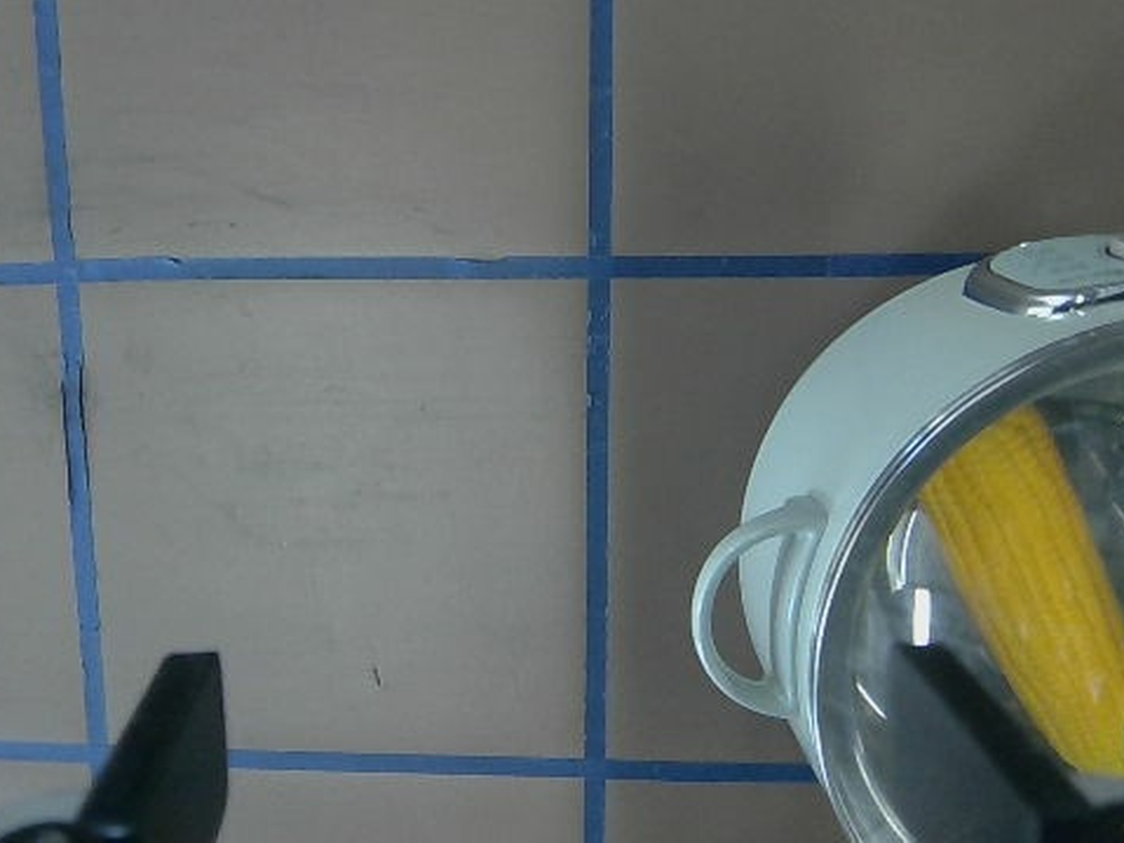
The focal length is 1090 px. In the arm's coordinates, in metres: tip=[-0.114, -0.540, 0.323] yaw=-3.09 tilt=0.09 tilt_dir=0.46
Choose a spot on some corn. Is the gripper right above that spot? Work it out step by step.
Corn: pixel (1005, 513)
Going straight down, the gripper lands at: (548, 312)
Offset right in the picture ≈ 0.159 m
Offset up in the picture ≈ -0.054 m
Picture right, in the arm's axes = (cos(yaw), sin(yaw)) = (cos(-3.09), sin(-3.09)) = (-0.999, -0.052)
Picture up, in the arm's axes = (-sin(yaw), cos(yaw)) = (0.052, -0.999)
Move = offset right × picture right + offset up × picture up = 0.159 × (-0.999, -0.052) + (-0.054) × (0.052, -0.999) = (-0.162, 0.046) m
Target = tip + move = (-0.114, -0.540) + (-0.162, 0.046) = (-0.276, -0.494) m
Length of the move = √((-0.162)² + 0.046²) = 0.168 m
Lined up (within 0.02 m)? 0.168 ≥ 0.02, so no
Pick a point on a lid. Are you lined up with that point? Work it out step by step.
Lid: pixel (1014, 602)
Going straight down, the gripper lands at: (548, 312)
Offset right in the picture ≈ 0.167 m
Offset up in the picture ≈ -0.090 m
Picture right, in the arm's axes = (cos(yaw), sin(yaw)) = (cos(-3.09), sin(-3.09)) = (-0.999, -0.052)
Picture up, in the arm's axes = (-sin(yaw), cos(yaw)) = (0.052, -0.999)
Move = offset right × picture right + offset up × picture up = 0.167 × (-0.999, -0.052) + (-0.090) × (0.052, -0.999) = (-0.172, 0.081) m
Target = tip + move = (-0.114, -0.540) + (-0.172, 0.081) = (-0.286, -0.459) m
Length of the move = √((-0.172)² + 0.081²) = 0.190 m
Lined up (within 0.02 m)? 0.190 ≥ 0.02, so no
